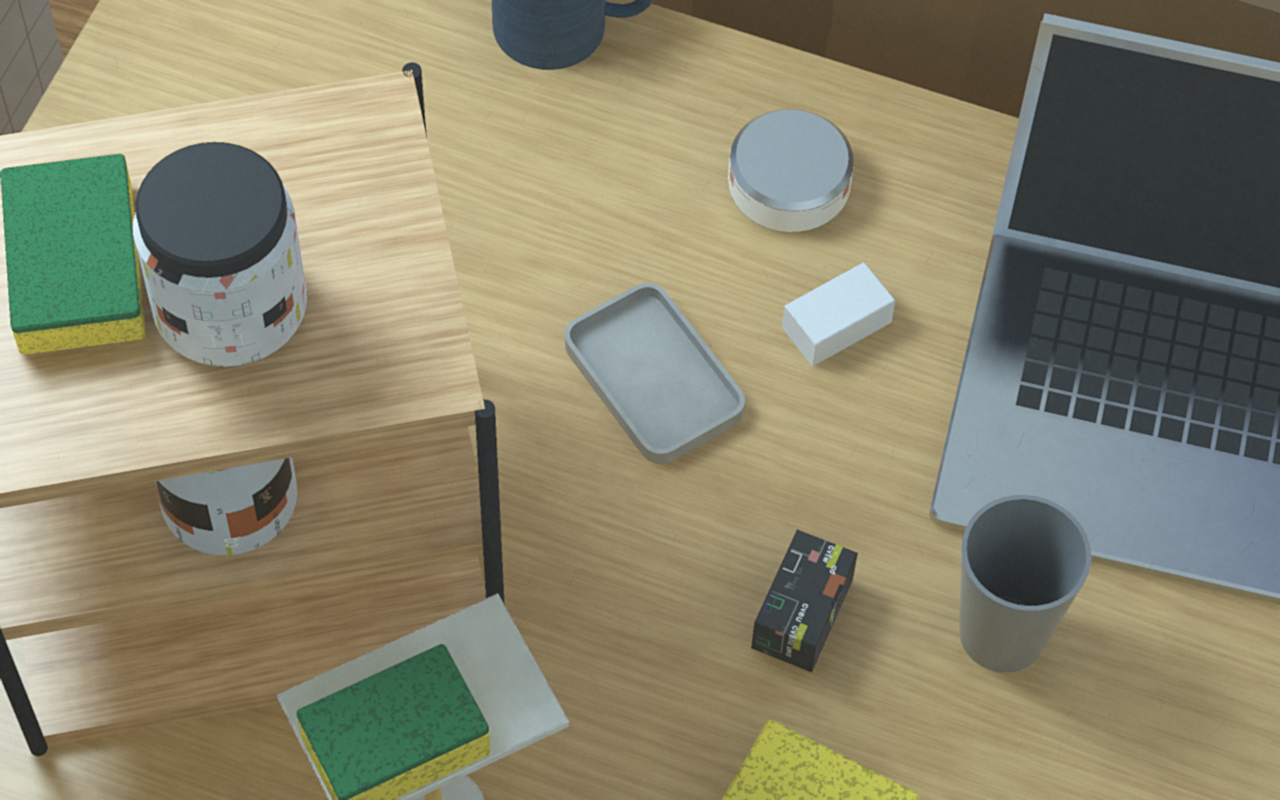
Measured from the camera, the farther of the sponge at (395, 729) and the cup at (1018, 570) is the cup.
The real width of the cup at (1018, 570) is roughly 0.08 m.
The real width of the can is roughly 0.08 m.
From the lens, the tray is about 1.93 m away.
